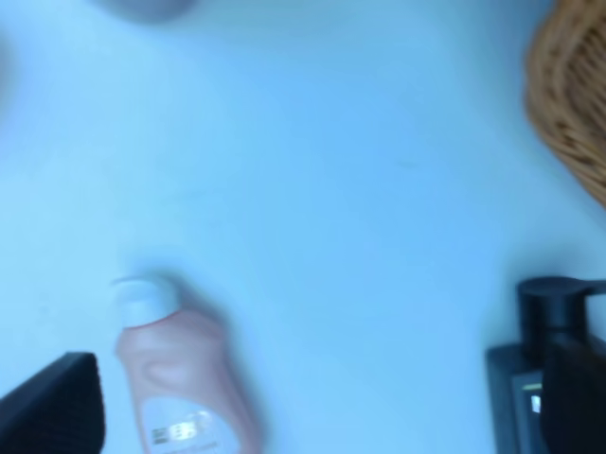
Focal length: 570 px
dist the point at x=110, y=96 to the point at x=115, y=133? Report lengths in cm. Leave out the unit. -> 1.7
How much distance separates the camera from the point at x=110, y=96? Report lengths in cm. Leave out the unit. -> 27.3
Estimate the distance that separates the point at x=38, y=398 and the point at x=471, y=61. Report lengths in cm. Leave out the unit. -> 24.6
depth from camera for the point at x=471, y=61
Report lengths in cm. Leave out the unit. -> 27.8
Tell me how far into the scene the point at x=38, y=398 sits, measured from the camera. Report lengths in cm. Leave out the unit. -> 9.6
